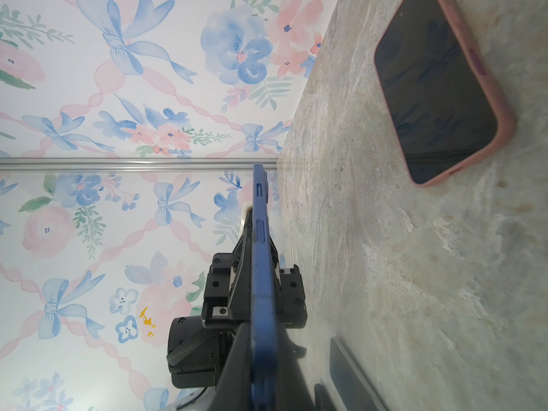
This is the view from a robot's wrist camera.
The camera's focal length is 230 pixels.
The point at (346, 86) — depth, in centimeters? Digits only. 32.8
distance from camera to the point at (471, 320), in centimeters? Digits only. 16.8
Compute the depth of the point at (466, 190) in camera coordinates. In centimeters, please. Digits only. 17.0
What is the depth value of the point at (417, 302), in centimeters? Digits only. 21.3
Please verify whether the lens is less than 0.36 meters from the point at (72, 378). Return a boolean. False
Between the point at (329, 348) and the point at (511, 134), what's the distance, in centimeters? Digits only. 37.4
